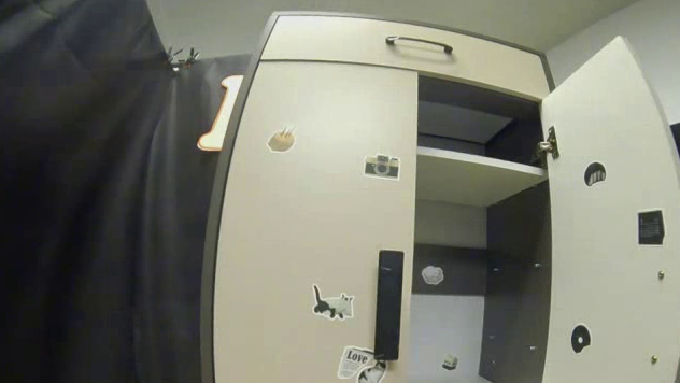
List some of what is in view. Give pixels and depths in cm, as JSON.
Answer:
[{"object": "black vertical handle", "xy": [391, 303], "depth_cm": 35.9}, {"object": "pale shoe cabinet", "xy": [299, 236], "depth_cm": 41.2}, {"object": "dark handle", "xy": [447, 48], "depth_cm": 52.9}]

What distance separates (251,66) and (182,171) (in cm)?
49.3

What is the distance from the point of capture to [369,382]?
1.161ft

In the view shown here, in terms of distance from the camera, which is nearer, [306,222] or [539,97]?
[306,222]

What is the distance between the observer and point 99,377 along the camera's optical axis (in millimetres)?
539

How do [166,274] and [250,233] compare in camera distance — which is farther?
[166,274]

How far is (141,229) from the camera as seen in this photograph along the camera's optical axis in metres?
0.812

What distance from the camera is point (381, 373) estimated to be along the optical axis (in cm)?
35.8

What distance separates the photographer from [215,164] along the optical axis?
0.887 meters

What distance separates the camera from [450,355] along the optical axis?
63.6cm

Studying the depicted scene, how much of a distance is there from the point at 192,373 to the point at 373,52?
895mm

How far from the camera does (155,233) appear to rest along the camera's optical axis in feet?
2.665

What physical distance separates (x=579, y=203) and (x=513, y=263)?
0.777 feet

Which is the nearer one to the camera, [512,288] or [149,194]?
[512,288]

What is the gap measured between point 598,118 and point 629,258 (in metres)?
0.215

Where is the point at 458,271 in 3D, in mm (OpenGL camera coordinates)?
(259, -192, -697)

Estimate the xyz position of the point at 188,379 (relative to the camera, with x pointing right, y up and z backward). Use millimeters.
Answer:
(-411, -508, -697)

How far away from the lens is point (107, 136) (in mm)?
681
